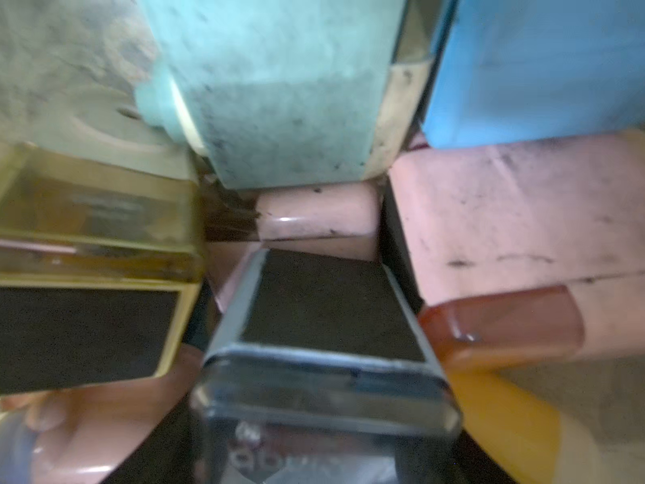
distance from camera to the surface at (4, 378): 6.8cm
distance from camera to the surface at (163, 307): 7.8cm
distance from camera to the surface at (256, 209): 10.3cm
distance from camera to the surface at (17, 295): 5.9cm
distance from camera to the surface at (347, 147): 8.5cm
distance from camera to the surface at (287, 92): 6.8cm
